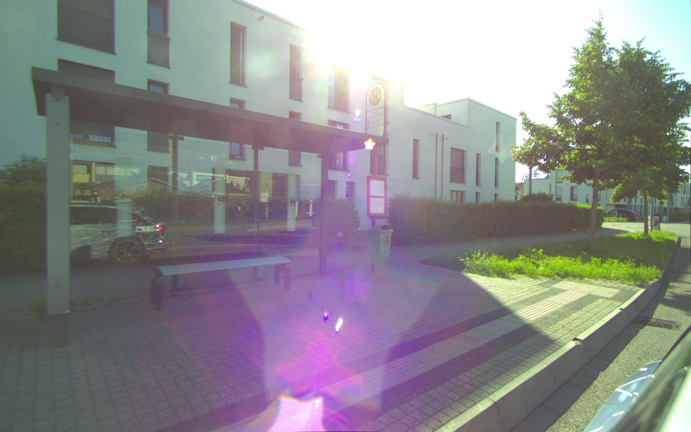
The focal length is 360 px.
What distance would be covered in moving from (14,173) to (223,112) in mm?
6989

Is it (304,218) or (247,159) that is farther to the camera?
(247,159)

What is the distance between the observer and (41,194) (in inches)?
244

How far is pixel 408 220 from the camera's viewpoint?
1218 centimetres

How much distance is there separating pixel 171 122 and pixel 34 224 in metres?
3.78

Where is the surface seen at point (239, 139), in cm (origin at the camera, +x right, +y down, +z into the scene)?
(-158, -108, 557)

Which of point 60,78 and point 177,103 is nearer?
point 60,78

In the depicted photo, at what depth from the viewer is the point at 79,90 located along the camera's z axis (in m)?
3.32

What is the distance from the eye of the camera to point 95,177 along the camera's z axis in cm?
920

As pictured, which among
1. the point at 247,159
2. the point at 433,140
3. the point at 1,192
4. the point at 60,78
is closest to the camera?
the point at 60,78

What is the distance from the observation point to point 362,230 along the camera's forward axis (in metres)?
16.0

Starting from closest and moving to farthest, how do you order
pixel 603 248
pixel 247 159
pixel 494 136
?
pixel 603 248 < pixel 247 159 < pixel 494 136

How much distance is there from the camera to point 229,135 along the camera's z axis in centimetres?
526

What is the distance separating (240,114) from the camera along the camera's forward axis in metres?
4.01

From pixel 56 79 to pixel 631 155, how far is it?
12.7 m

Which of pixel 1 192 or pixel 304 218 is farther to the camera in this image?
pixel 304 218

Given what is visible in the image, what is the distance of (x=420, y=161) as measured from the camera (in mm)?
22219

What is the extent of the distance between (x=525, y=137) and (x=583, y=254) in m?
4.53

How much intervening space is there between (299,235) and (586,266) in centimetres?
698

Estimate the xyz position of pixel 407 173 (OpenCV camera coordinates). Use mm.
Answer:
(4008, -2223, 21348)

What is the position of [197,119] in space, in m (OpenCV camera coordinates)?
(-1.73, -1.07, 4.29)

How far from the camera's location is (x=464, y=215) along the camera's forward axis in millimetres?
14534

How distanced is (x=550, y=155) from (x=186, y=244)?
1098cm
